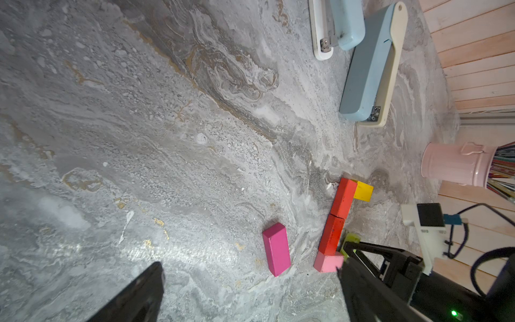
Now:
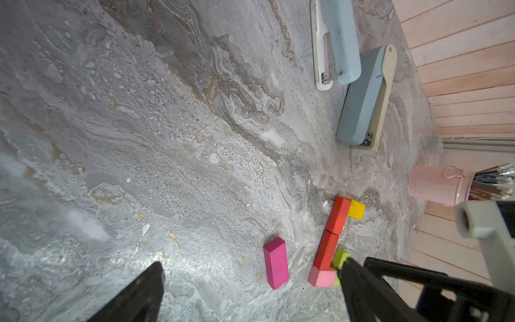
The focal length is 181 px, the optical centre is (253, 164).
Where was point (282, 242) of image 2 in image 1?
[282, 228]
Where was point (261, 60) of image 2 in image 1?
[249, 26]
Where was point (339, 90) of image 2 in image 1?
[342, 60]
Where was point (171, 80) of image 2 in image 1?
[144, 50]
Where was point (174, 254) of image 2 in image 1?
[164, 242]
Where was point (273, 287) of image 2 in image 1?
[275, 274]
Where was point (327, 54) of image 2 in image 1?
[325, 16]
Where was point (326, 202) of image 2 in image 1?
[330, 184]
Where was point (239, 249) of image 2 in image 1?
[235, 235]
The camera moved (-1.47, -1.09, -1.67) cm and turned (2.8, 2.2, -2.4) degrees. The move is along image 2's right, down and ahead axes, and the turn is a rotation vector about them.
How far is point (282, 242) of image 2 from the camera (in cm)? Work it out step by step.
In image 1: (282, 228)
Lens distortion: small
Corrected for the turn = (282, 228) rotated by (-2.8, -2.2, 2.4) degrees = (272, 239)
Disparity in x = 272 - 282 = -10 px
Pixels from centre = 272 - 253 = 19 px
Depth = (focal length * move right - pixels from centre * move ahead) / disparity = (181 * (-1.47) - 19 * (-1.67)) / (-10) = (-266.07 - (-31.73)) / (-10) = -234.34 / (-10) = 23.4 cm
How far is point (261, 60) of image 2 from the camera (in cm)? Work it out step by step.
In image 1: (249, 26)
Lens distortion: small, but non-square pixels can throw off triangulation
Estimated depth: about 20.0 cm
